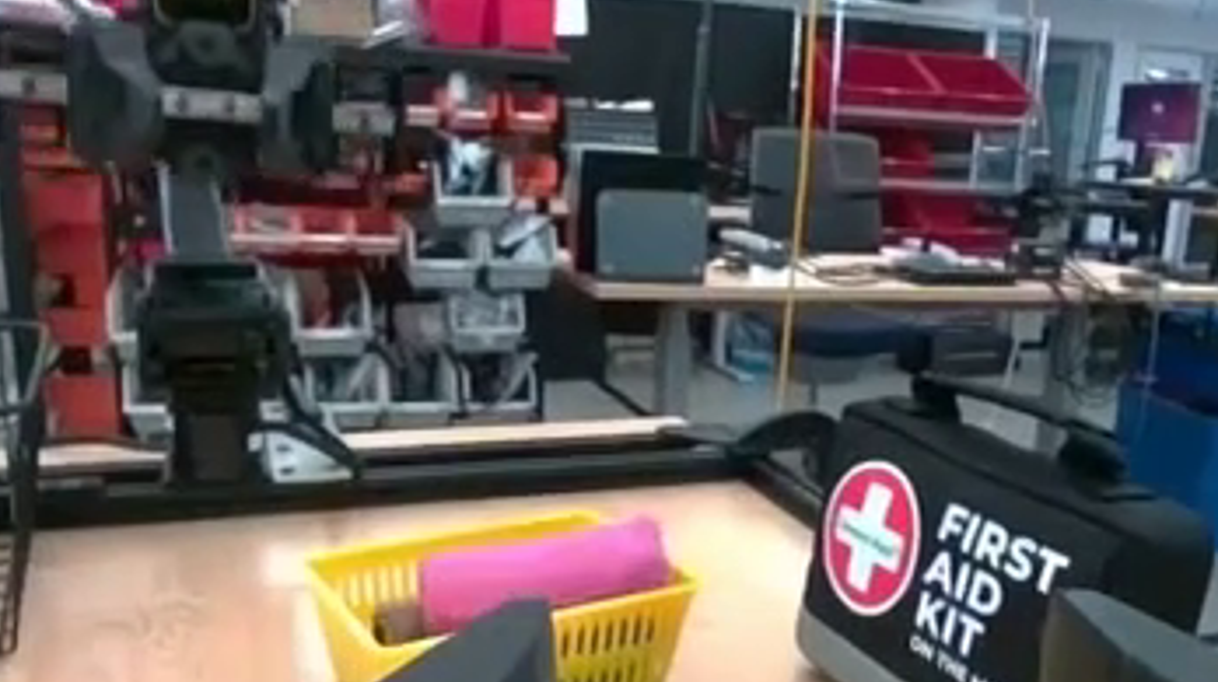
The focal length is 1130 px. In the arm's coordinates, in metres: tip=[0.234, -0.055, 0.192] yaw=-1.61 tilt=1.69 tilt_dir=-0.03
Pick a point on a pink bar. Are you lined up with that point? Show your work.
Pink bar: pixel (547, 561)
Where the gripper would land if it went straight down: below the image
Error right in the image ~ -0.069 m
Error up in the image ~ 0.362 m
Image right, in the arm's axes = (cos(yaw), sin(yaw)) = (cos(-1.61), sin(-1.61)) = (-0.039, -0.999)
Image up, in the arm's axes = (-sin(yaw), cos(yaw)) = (0.999, -0.039)
Move = error right * image right + error up * image up = -0.069 * (-0.039, -0.999) + 0.362 * (0.999, -0.039) = (0.364, 0.055) m
New position = tip + move = (0.234, -0.055) + (0.364, 0.055) = (0.598, 0.000) m
Distance to move = sqrt(0.364**2 + 0.055**2) = 0.368 m
Lined up (within 0.02 m)? 0.368 >= 0.02, so no
